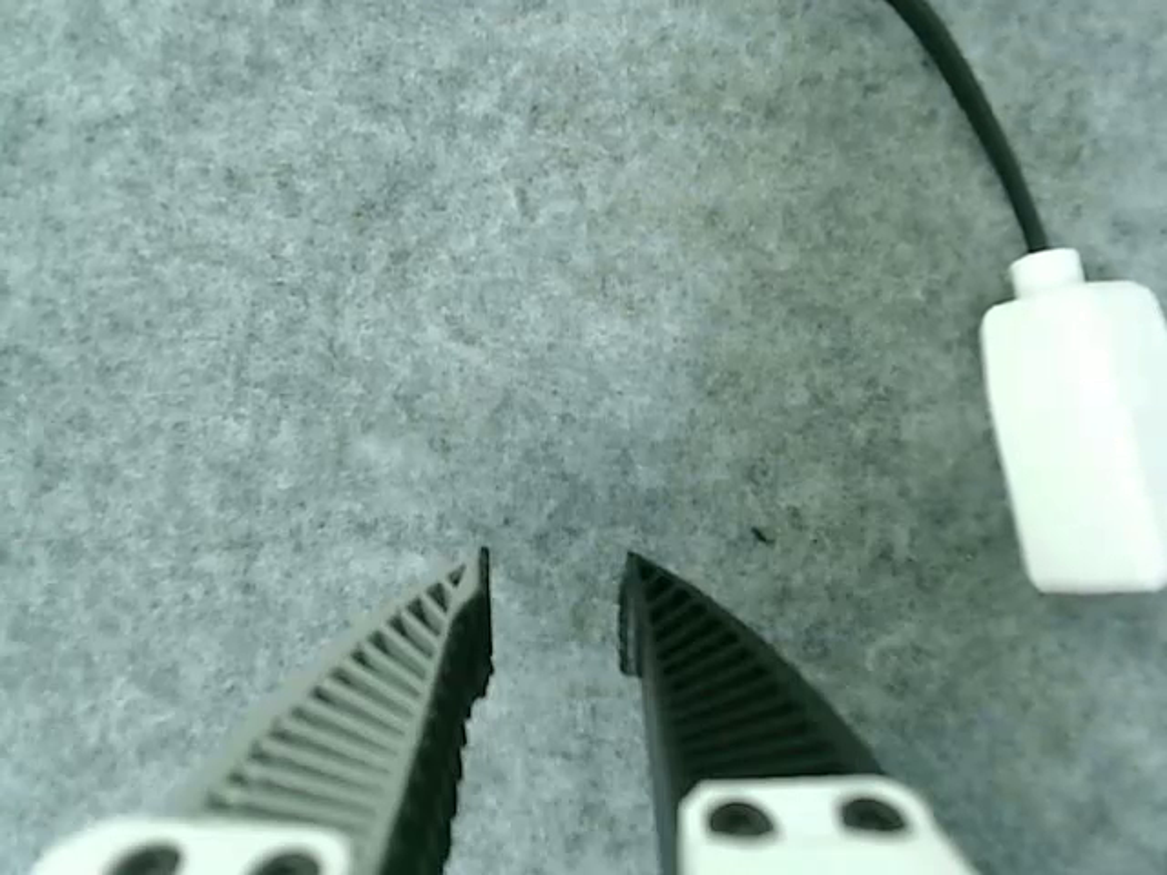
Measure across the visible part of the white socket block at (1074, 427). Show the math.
Actual span ≈ 5.7 cm
Edge pixels: (1074, 250), (1074, 593)
Span in the image = 593 - 250 = 343 px
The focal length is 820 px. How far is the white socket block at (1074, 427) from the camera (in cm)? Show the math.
Depth = focal length · actual span / span in the image = 820 · 5.7 / 343 = 13.6 cm
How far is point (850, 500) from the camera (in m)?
0.152
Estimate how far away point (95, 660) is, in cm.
14.8
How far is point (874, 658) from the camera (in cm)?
15.0
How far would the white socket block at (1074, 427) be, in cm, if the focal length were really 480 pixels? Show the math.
Depth = focal length · actual span / span in the image = 480 · 5.7 / 343 = 8.0 cm
